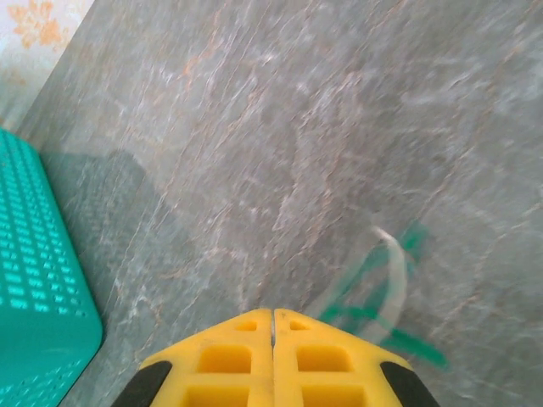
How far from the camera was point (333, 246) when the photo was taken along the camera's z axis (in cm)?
16.1

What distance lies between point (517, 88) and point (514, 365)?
10.7cm

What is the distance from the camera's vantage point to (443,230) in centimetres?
13.7

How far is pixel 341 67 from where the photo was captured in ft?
0.61

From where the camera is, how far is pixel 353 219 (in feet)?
0.52

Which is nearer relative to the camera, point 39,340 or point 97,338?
point 39,340

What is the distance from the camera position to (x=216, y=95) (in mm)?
236

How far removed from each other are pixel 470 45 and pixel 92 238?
29.2cm

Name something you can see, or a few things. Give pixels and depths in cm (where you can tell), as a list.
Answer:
- teal basket (35, 280): 21.2 cm
- blurred green cable (374, 314)

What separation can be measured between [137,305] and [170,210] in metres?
0.07

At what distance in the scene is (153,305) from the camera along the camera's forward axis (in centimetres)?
21.6

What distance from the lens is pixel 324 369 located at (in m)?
0.07

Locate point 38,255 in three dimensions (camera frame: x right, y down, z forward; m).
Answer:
(-0.167, 0.039, 0.232)

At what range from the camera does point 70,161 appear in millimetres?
332

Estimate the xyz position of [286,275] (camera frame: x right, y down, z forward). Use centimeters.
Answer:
(0.6, 3.8, 17.1)

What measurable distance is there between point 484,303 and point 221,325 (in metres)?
0.10

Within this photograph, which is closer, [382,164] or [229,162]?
[382,164]

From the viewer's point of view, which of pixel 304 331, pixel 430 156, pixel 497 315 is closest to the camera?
pixel 304 331
